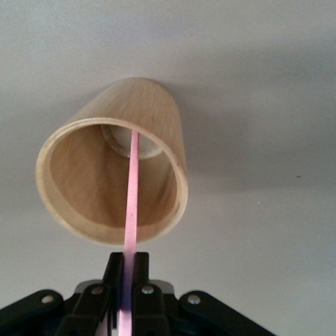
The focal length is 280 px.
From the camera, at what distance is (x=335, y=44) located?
9.27 inches

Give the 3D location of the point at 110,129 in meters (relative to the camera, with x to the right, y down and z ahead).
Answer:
(-0.053, -0.035, 0.255)

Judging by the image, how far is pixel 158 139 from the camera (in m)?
0.139

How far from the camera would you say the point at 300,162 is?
282mm

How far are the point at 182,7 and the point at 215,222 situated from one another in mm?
214

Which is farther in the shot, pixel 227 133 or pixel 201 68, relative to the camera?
pixel 227 133

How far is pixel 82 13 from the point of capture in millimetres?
224

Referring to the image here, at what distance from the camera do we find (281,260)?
0.337 metres

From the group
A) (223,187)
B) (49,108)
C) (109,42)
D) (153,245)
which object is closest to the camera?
(109,42)

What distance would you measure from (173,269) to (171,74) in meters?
0.231

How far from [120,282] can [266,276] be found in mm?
270

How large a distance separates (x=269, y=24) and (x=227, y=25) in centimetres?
3.3

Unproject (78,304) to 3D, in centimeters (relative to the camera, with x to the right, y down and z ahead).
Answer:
(-3.5, 5.3, 10.5)

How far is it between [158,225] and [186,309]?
6.8 cm

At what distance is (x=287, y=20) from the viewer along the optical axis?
22.7 centimetres

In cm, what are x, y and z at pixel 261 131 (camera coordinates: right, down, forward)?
(8.7, -3.5, 26.8)

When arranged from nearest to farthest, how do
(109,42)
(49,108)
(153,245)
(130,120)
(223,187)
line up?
1. (130,120)
2. (109,42)
3. (49,108)
4. (223,187)
5. (153,245)

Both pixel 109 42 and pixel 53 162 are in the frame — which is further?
pixel 109 42

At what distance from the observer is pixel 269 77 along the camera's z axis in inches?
9.72

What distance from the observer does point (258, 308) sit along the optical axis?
14.73 inches

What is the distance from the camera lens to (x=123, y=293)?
0.444ft

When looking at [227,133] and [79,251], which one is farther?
[79,251]

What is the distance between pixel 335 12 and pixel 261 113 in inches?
3.60
